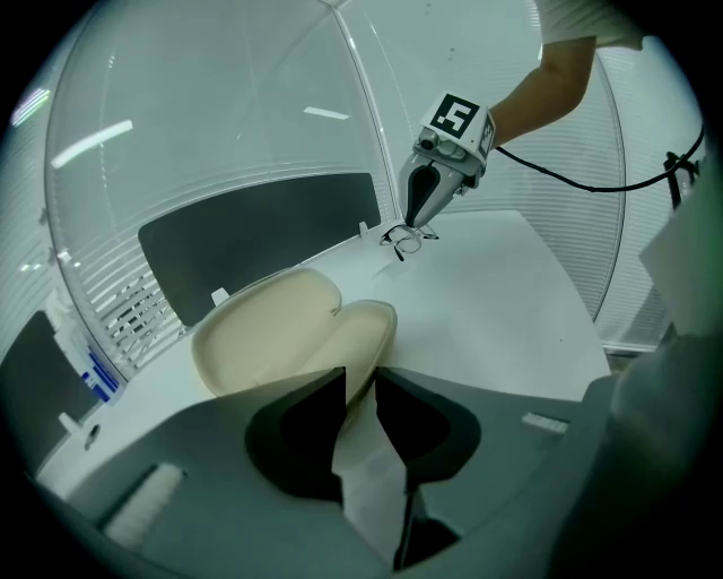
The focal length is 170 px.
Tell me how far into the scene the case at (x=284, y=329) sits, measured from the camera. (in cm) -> around 15.9 centimeters
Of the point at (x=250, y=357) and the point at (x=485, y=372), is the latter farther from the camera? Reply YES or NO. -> NO
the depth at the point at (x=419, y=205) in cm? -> around 23.3 centimeters
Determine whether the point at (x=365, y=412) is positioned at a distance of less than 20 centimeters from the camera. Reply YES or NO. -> YES
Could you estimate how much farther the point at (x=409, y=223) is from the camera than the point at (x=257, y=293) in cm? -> around 8.6 centimeters
